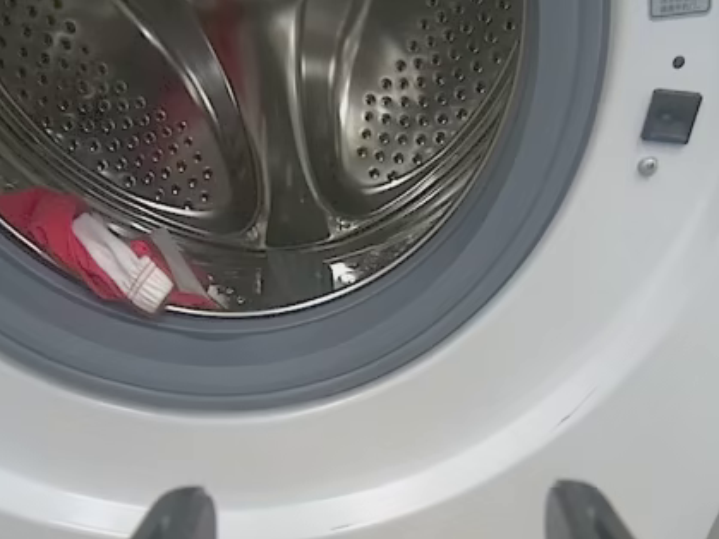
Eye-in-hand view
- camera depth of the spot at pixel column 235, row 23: 67.6 cm.
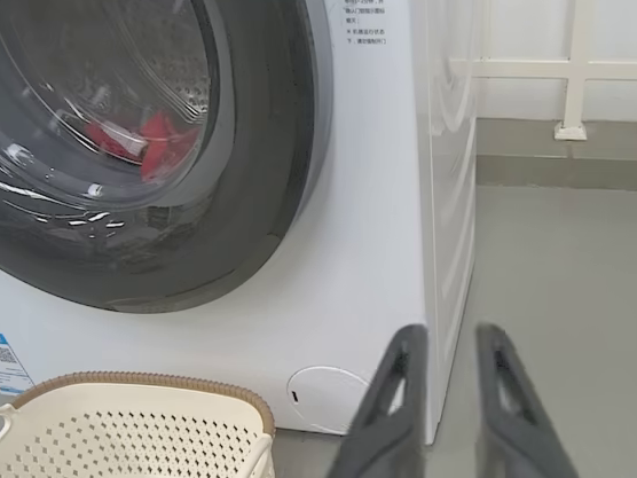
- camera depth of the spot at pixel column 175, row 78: 61.1 cm.
